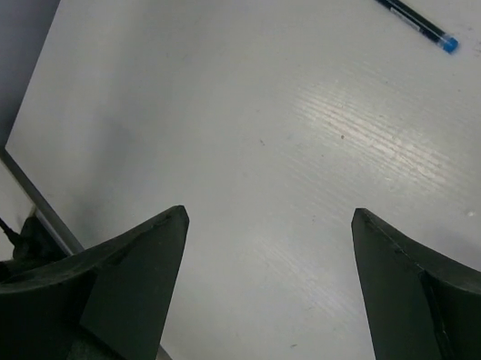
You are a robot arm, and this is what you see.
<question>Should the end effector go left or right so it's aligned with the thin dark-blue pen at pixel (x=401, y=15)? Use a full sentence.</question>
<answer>To line up with the thin dark-blue pen at pixel (x=401, y=15), the gripper must shift right.</answer>
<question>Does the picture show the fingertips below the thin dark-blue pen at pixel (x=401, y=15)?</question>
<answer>Yes.</answer>
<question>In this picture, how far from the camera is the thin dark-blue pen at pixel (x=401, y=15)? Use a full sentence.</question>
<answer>The z-distance from the camera to the thin dark-blue pen at pixel (x=401, y=15) is 27.0 cm.</answer>
